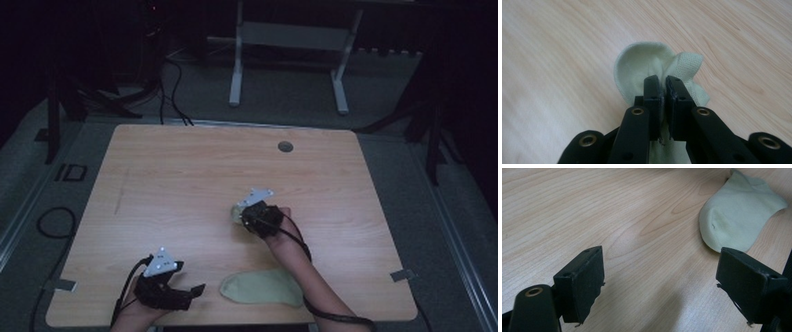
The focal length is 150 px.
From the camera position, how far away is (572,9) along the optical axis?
0.595 feet

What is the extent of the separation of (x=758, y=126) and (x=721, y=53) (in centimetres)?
9.4

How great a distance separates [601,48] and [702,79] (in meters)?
0.121

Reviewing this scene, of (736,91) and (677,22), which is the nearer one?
(736,91)

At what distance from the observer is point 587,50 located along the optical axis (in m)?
0.163

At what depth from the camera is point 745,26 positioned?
22.0 centimetres

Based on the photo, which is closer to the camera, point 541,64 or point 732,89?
point 541,64

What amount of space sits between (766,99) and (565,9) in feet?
0.869

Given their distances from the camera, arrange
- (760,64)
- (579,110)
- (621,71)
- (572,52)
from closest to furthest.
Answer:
1. (621,71)
2. (579,110)
3. (572,52)
4. (760,64)

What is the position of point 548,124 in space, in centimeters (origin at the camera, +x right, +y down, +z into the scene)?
(-8.6, 3.7, 12.9)

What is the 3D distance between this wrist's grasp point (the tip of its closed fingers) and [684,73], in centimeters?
2.5

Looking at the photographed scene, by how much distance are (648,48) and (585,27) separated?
0.329 ft

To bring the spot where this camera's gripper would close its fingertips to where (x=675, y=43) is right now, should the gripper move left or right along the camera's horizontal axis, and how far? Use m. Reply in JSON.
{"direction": "right", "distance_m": 0.027}

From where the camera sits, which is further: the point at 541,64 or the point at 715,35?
the point at 715,35

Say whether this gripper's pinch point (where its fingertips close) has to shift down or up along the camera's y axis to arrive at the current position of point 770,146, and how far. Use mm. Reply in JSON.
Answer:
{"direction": "down", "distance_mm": 17}

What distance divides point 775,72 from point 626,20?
0.205 meters

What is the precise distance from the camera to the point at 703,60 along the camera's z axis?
0.600 feet

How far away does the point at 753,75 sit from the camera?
18.6 cm

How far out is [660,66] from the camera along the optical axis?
12.3cm

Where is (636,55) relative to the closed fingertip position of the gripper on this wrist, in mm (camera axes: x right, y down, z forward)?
(-16, -27, 5)

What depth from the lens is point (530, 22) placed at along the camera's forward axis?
0.165m

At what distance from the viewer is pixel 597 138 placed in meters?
0.059

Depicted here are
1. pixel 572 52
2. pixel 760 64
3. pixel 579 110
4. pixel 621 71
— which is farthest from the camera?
pixel 760 64

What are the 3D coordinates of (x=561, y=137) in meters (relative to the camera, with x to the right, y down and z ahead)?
(-0.074, 0.048, 0.127)

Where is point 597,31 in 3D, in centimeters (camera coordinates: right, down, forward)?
(-5.8, -6.0, 17.5)

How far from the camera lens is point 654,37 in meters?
0.184

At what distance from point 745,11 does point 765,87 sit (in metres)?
0.130
